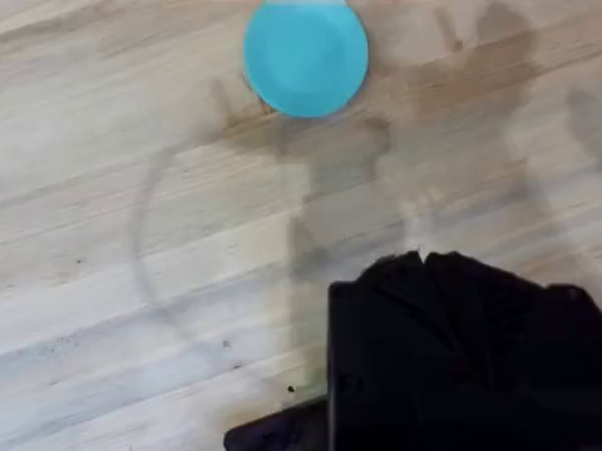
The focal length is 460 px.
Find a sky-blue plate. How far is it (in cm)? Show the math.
Location: (306, 55)
Edges: (245, 60), (366, 60)
Size in the image = 366 - 245 = 121 px
Physical size ≈ 11.3 cm
Depth = focal length * physical size / size in the image = 460 * 11.3 / 121 = 43.0 cm
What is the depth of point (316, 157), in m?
0.44
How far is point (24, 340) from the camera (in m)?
0.44
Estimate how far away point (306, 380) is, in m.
0.47
